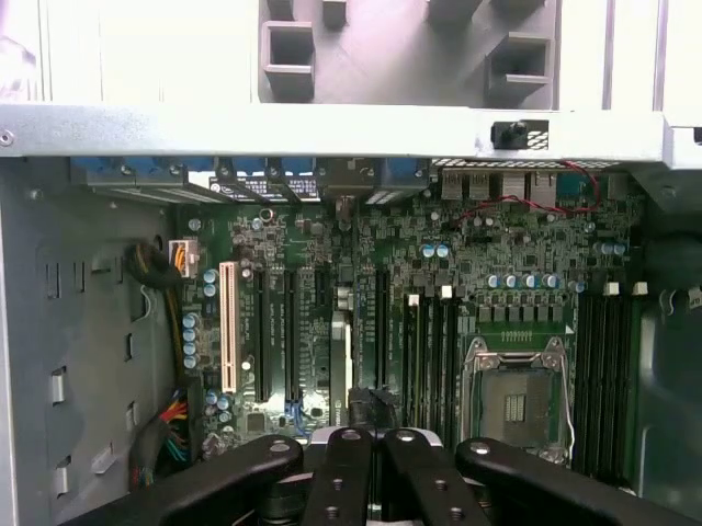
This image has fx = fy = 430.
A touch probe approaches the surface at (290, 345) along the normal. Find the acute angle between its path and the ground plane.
86 degrees
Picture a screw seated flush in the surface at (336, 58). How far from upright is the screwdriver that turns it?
0 degrees
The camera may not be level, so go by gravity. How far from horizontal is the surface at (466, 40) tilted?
5 degrees
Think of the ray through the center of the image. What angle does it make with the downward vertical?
4 degrees
